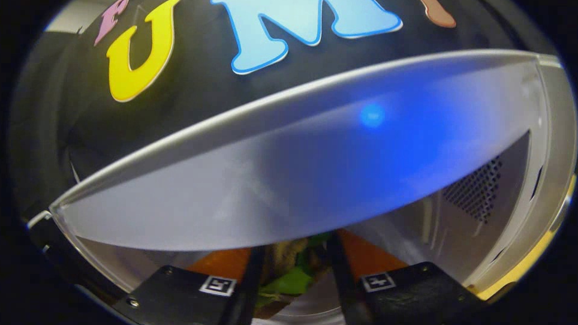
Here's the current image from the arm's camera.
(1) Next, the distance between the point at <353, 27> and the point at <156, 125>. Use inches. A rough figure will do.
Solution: 19 in
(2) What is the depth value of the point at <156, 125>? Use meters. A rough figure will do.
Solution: 0.36 m
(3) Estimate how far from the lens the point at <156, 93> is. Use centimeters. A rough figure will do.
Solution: 34 cm
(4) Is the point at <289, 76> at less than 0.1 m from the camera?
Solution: No
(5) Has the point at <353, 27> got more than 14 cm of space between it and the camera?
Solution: Yes
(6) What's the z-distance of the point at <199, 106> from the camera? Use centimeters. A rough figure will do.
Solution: 34 cm
